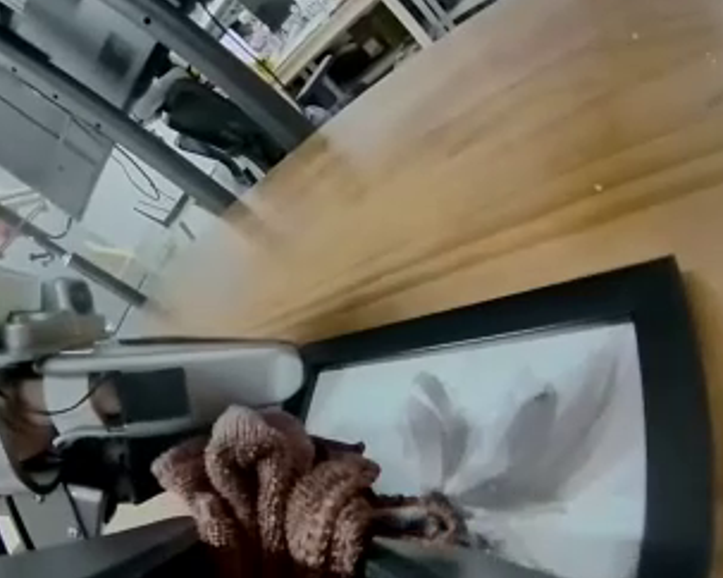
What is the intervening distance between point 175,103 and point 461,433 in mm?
1622

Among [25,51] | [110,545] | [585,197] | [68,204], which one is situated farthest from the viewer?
[68,204]

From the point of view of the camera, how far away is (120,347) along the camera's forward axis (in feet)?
0.38

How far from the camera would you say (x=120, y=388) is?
0.11 m

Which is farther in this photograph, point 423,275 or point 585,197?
point 423,275

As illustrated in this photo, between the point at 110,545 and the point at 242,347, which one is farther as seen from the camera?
the point at 242,347

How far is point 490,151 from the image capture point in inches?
7.85

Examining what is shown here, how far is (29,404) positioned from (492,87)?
317 mm

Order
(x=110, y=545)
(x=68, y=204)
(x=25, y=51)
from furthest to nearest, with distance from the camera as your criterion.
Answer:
1. (x=68, y=204)
2. (x=25, y=51)
3. (x=110, y=545)

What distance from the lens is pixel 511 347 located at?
0.368 feet

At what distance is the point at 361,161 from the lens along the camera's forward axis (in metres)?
0.31

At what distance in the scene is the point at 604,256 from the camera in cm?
12.2

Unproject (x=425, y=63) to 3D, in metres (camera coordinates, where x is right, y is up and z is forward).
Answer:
(0.072, 0.226, 0.350)

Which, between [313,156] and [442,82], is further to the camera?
[313,156]

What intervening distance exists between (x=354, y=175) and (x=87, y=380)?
256 millimetres

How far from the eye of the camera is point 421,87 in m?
0.32

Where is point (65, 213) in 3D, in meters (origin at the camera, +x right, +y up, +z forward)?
(-0.826, 0.251, 0.817)

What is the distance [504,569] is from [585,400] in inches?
1.85

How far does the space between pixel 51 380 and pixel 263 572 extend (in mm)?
107

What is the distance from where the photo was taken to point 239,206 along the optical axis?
0.57m

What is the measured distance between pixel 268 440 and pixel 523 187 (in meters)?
0.16

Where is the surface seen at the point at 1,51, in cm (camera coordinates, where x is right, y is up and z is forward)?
(-54.2, 42.6, 36.0)

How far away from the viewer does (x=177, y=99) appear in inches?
50.69
